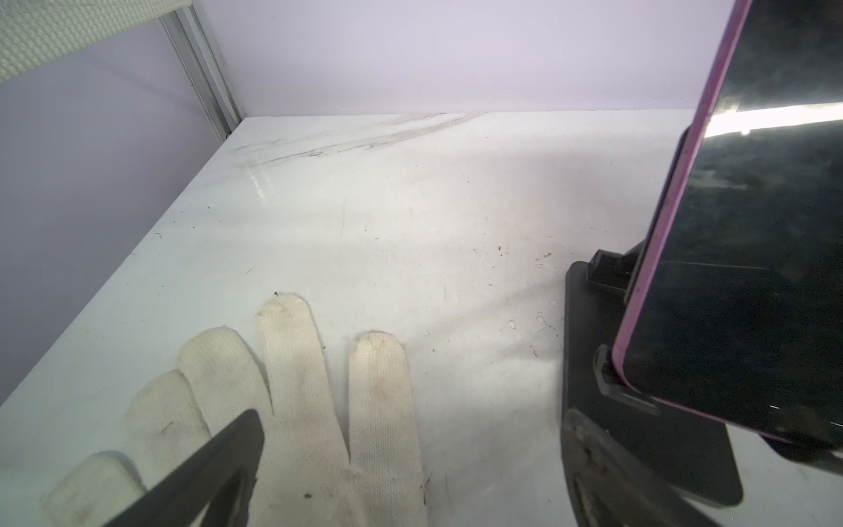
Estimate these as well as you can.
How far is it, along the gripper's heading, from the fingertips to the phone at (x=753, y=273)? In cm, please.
2.2 centimeters

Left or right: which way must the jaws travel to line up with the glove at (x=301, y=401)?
left

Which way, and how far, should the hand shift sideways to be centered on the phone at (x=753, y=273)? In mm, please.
right 111 millimeters

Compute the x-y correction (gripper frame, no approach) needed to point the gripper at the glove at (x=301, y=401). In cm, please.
left 6.0 centimeters, down 4.4 centimeters

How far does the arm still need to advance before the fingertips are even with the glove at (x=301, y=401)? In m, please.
0.045 meters

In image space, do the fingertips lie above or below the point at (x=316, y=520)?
above

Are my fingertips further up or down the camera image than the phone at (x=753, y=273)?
down

